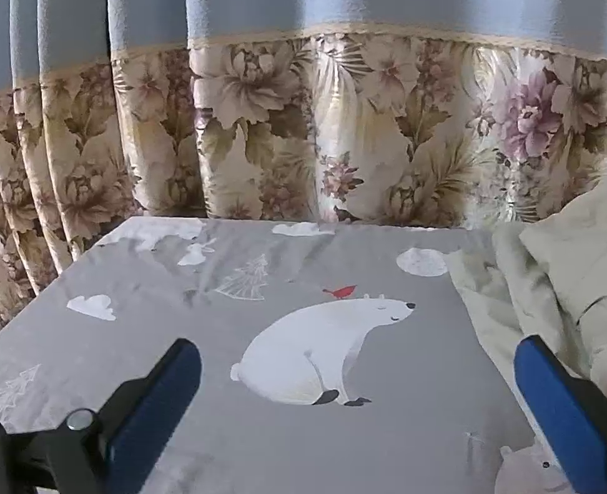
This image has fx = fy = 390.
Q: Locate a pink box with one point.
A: not in the image
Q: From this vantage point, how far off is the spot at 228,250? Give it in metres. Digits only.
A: 0.464
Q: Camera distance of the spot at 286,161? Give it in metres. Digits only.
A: 0.598
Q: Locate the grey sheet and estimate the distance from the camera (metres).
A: 205,466, 0.218 meters
